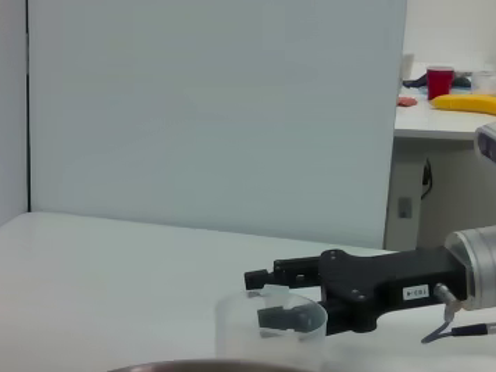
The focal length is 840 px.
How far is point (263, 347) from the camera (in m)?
0.512
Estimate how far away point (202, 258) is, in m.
0.834
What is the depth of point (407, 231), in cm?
198.3
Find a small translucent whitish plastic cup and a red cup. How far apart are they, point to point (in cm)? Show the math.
Small translucent whitish plastic cup: at (274, 326), depth ≈ 52.2 cm
Red cup: at (441, 77), depth ≈ 215.1 cm
Offset across the image ≈ 67.2 cm
Depth offset = 215.1 - 52.2 = 162.9 cm
Total distance = √(offset across the image² + depth offset²) = √(67.2² + 162.9²) = 176.2 cm
